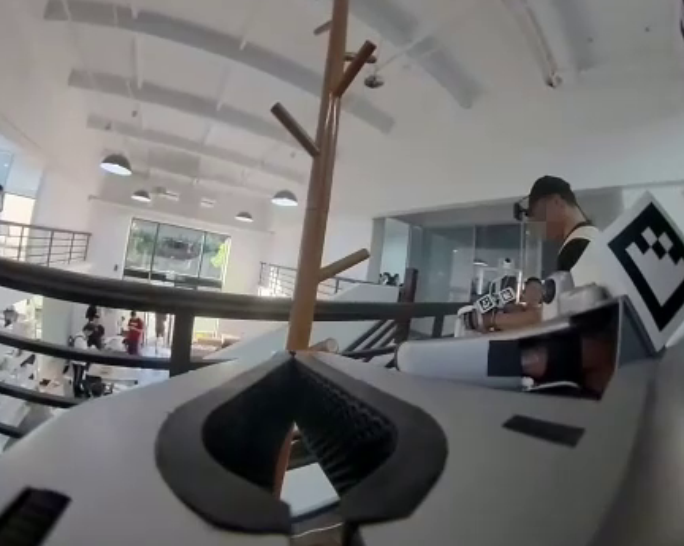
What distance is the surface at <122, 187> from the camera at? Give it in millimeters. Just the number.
4041
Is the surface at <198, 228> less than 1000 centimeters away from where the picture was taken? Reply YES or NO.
YES
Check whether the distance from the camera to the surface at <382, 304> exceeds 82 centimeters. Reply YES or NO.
YES
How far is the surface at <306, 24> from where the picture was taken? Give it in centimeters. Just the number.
181.4
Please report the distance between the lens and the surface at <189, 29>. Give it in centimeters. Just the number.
160.8
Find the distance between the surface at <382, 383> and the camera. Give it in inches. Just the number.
3.0
